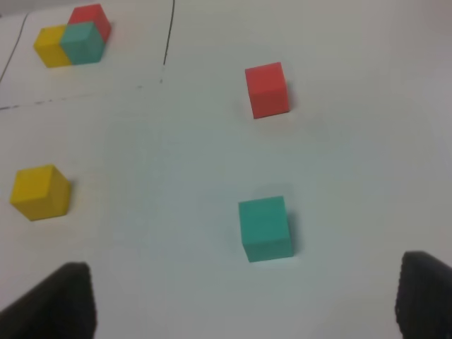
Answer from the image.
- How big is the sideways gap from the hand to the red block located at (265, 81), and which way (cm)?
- 4.1 centimeters to the right
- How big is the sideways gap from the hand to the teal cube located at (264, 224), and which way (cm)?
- 2.9 centimeters to the right
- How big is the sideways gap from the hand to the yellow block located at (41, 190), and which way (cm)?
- 18.0 centimeters to the left
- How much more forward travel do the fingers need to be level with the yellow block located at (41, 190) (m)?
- 0.276 meters
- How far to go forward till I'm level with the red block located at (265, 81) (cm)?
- 35.7 centimeters
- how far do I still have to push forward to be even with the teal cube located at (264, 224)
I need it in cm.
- 20.9 centimeters
